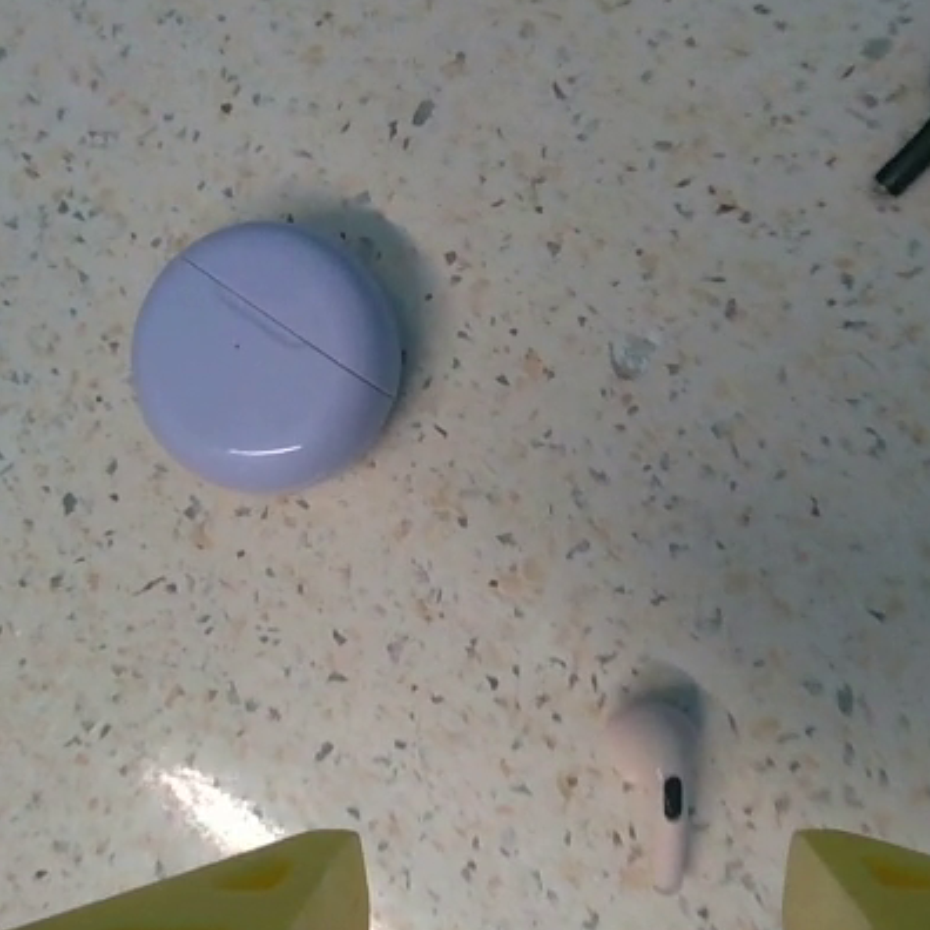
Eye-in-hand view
**For the pale pink earbud, the stationary target, which direction must the closed lilac round case near x=268, y=351 be moved horizontally in the image?**
Right

**Is the closed lilac round case near x=268, y=351 too wide to fit in the gripper, which opens to 20 mm? (Y/N)**
Y

**The closed lilac round case near x=268, y=351 won't move. To reach it, does the pale pink earbud go up or down in the image?**
Up

